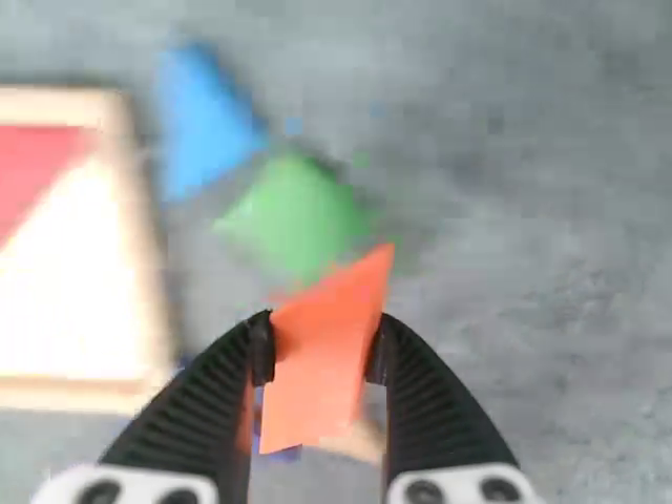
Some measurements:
<question>If image x increased to the left instead, would the x of the red triangle @ column 32, row 167 minus the x of the orange parallelogram @ column 327, row 305 be negative or positive?</question>
<answer>Positive</answer>
<question>If this photo were turned upside down, would the orange parallelogram @ column 327, row 305 show up to the right or left of the blue triangle @ column 205, row 121?</question>
<answer>Left</answer>
<question>With a gradient filter shading the upper part of the frame, which of the blue triangle @ column 205, row 121 or the green square @ column 293, row 216 receives heavier shading?</question>
<answer>The blue triangle</answer>
<question>If the camera image were flipped horizontally, on which side of the red triangle @ column 32, row 167 would the green square @ column 293, row 216 appear, left or right?</question>
<answer>Left</answer>
